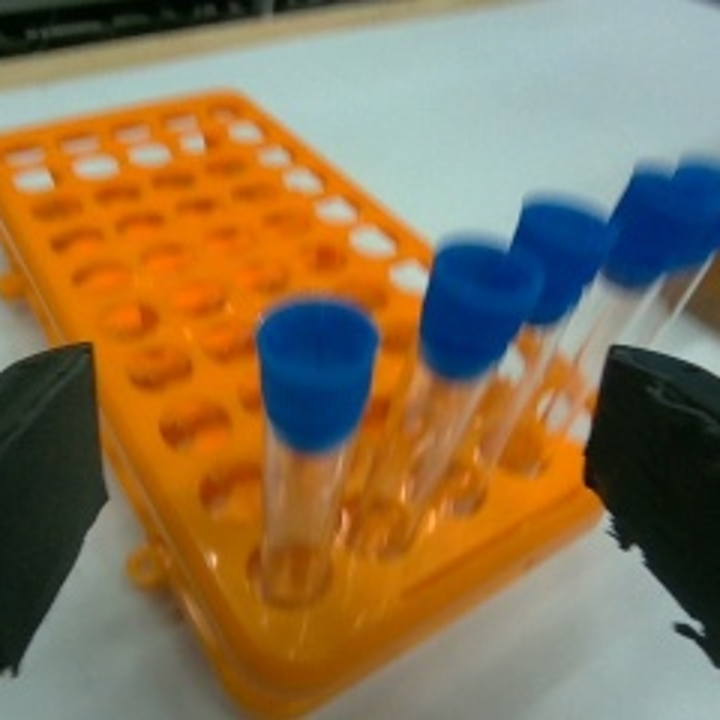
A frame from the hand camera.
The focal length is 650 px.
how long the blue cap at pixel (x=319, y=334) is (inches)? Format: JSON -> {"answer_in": 0.8}
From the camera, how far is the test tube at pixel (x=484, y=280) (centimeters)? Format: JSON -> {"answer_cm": 9.7}
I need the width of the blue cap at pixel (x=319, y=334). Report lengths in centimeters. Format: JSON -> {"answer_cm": 1.4}
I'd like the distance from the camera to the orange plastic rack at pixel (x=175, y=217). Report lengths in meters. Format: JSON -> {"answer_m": 0.231}
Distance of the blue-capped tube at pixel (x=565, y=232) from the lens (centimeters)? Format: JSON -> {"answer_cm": 10.6}
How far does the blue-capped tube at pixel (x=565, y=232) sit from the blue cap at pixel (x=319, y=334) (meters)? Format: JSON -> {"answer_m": 0.048}
